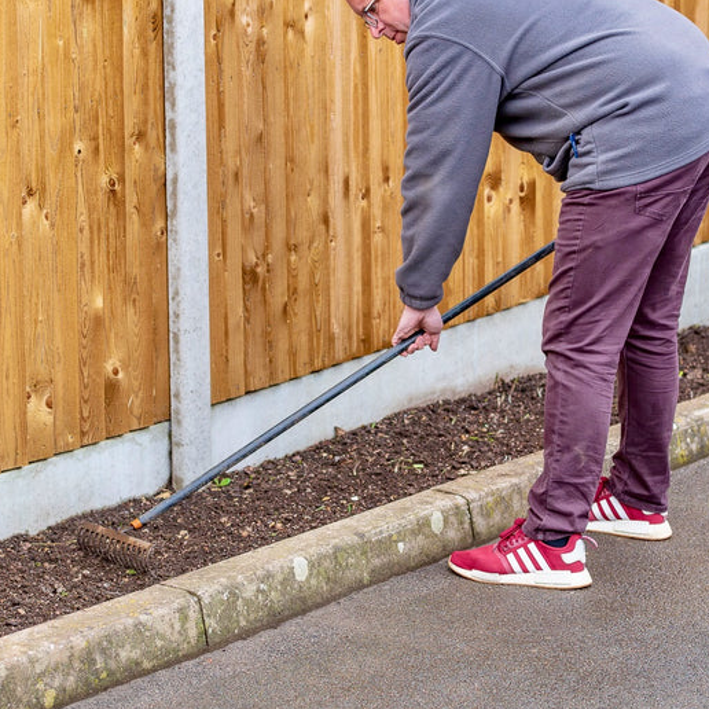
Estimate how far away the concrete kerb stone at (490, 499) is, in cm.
471.5
